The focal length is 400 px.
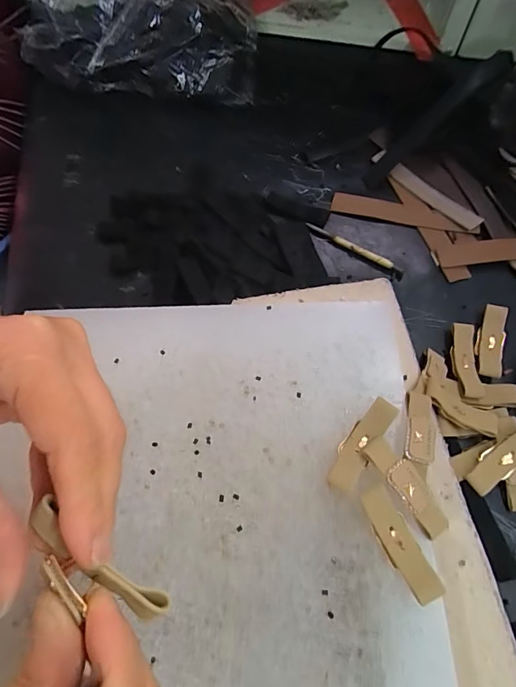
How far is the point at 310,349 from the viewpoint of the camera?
0.271 metres

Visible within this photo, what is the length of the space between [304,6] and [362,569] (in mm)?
576

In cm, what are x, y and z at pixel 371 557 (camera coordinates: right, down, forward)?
(6.2, 11.7, 22.1)

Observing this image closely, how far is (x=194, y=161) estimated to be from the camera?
390 millimetres

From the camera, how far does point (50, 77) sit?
0.434 metres

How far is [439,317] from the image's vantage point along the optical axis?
0.330 m

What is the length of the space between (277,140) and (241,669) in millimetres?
417

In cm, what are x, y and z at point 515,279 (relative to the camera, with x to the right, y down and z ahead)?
(21.7, -5.4, 34.1)

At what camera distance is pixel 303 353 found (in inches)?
10.60

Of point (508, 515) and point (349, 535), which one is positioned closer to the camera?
point (349, 535)

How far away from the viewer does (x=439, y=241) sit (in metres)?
0.358

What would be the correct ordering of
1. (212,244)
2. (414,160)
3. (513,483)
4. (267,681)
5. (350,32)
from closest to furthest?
1. (267,681)
2. (513,483)
3. (212,244)
4. (414,160)
5. (350,32)

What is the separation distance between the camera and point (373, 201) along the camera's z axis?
1.214 feet

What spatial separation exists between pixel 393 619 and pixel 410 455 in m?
0.084

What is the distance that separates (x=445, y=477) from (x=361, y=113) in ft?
1.153

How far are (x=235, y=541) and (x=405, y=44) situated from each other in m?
0.532

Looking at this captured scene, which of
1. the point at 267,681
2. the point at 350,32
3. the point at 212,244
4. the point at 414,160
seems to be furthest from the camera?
the point at 350,32

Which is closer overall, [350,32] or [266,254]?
[266,254]

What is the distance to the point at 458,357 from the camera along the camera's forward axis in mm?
309

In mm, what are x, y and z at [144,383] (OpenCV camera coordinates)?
(-73, 26, 260)

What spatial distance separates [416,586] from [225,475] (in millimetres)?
115

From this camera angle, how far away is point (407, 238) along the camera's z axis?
14.15 inches

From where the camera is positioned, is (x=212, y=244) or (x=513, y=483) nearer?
(x=513, y=483)
